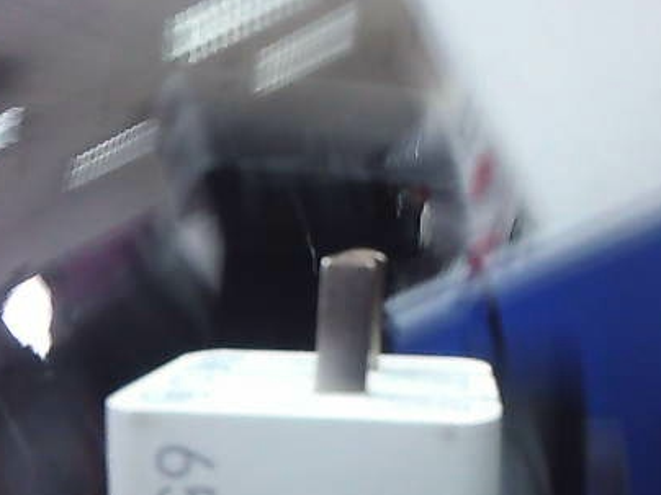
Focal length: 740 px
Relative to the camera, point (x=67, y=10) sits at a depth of 3.09 meters.
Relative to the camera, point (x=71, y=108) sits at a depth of 3.59 meters.
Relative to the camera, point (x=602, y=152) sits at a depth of 1.84 meters.
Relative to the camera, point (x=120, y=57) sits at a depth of 3.55 meters.
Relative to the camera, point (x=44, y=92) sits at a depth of 3.58 meters.
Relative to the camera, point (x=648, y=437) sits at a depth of 0.72 meters.
